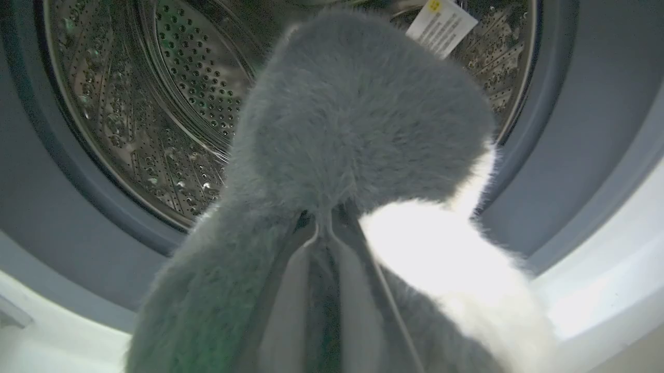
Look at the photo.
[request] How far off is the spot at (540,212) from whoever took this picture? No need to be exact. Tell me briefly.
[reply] The depth of the spot at (540,212) is 0.15 m.
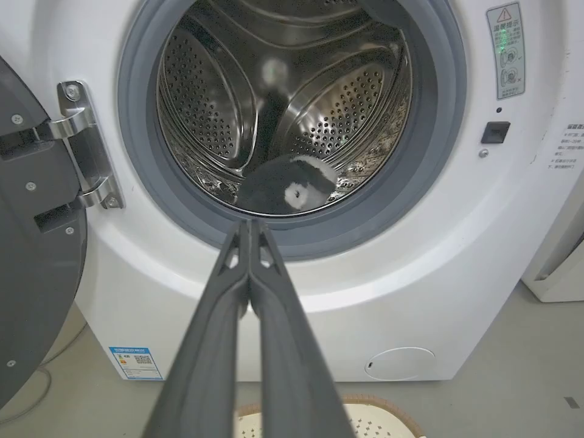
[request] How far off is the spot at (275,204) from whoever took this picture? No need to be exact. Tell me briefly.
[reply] The depth of the spot at (275,204) is 0.47 m.
